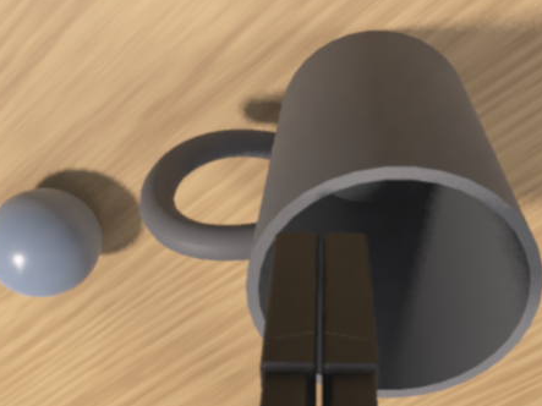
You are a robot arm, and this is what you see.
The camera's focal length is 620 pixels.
Which direction, left or right, aligns the end effector with the ball? Answer: In the photo, the ball is found to the left of the gripper.
Before grasping the mug, should you move the gripper right? Answer: yes
How far must you still advance to be level with the mug, in cm? Answer: The axial distance from the jaws to the mug is 8.3 centimetres.
Which way is the spot at (37, 389) from the gripper, left or right? Answer: Relative to the gripper, the spot at (37, 389) is on the left.
Along the gripper's pointing direction, would the ball lie beyond a 5 centimetres advance? Answer: yes
